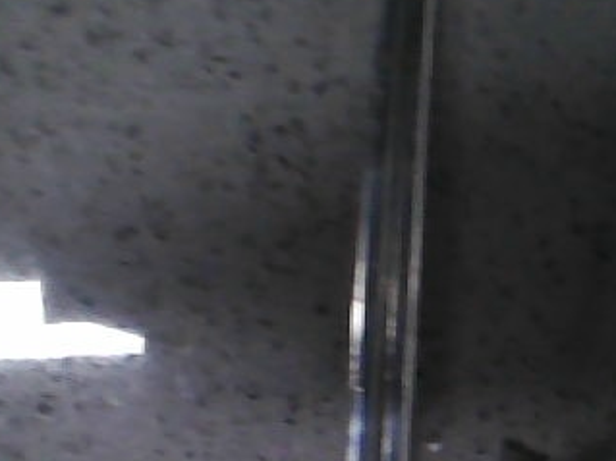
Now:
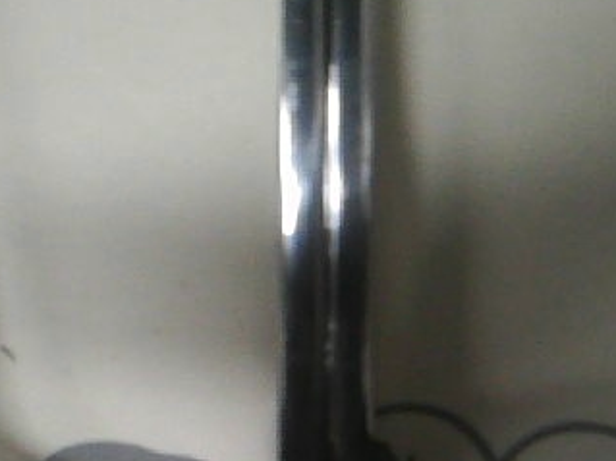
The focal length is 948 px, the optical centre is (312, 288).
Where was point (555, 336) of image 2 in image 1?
out of view
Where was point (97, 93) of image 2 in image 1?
out of view
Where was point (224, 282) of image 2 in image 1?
out of view
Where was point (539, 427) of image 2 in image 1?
out of view
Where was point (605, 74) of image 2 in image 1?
out of view
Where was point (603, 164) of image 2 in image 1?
out of view
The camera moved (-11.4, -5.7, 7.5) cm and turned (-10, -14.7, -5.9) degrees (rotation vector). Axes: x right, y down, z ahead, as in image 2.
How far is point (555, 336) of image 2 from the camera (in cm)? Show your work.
In image 1: out of view, so can't triangulate
Depth by eye ≈ 11.7 cm
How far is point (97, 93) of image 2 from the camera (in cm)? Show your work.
In image 1: out of view, so can't triangulate
Depth by eye ≈ 11.9 cm
